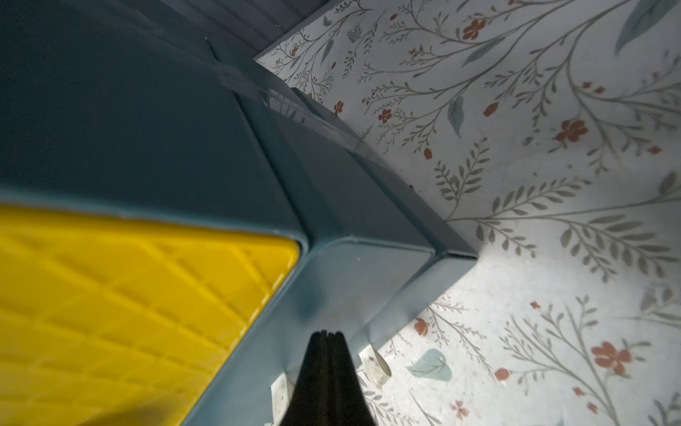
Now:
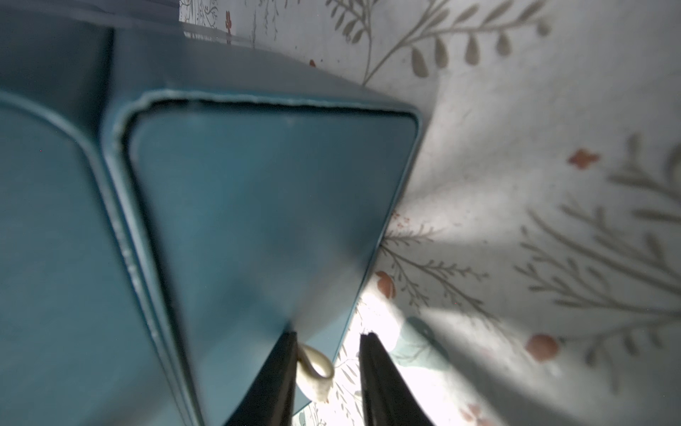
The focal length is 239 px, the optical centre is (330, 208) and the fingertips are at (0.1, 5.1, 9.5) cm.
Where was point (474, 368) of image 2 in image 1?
[465, 381]
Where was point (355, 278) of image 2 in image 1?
[399, 317]
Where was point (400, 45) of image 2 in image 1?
[473, 219]
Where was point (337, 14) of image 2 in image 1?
[440, 179]
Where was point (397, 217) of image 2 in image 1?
[443, 294]
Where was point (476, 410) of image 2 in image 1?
[460, 403]
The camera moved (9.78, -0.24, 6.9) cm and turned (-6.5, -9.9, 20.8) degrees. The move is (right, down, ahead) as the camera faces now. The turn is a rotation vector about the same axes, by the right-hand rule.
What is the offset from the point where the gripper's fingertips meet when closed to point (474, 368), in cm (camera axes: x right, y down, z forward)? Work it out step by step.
In image 1: (465, 381)
Lens distortion: small
With the camera's turn undone = (465, 381) rotated by (6.5, 9.9, -20.8) degrees = (569, 295)
Parallax in x = 569 − 474 = 95 px
Pixels from centre = 569 − 330 = 239 px
Depth = (focal length × move right − pixels from centre × move ahead) ÷ parallax = (239 × 9.78 − 239 × 6.9) ÷ 95 = (2337.42 − 1649.1) ÷ 95 = 688.32 ÷ 95 = 7.2 cm
Right of the camera ≈ 4.4 cm
Down from the camera ≈ 4.5 cm
From the fingertips = (right, down, depth) − fingertips = (4.4, 4.5, 7.2) − (0.1, 5.1, 9.5) = (4.3, -0.6, -2.3) cm
Between the fingers? maybe
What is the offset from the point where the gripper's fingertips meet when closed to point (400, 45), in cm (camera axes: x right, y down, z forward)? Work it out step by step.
In image 1: (473, 219)
Lens distortion: small
With the camera's turn undone = (473, 219) rotated by (6.5, 9.9, -20.8) degrees = (526, 125)
Parallax in x = 526 − 400 = 126 px
Pixels from centre = 526 − 330 = 196 px
Depth = (focal length × move right − pixels from centre × move ahead) ÷ parallax = (239 × 9.78 − 196 × 6.9) ÷ 126 = (2337.42 − 1352.4) ÷ 126 = 985.02 ÷ 126 = 7.8 cm
Right of the camera ≈ 2.3 cm
Down from the camera ≈ -5.0 cm
From the fingertips = (right, down, depth) − fingertips = (2.3, -5.0, 7.8) − (0.1, 5.1, 9.5) = (2.2, -10.1, -1.7) cm
Between the fingers? no
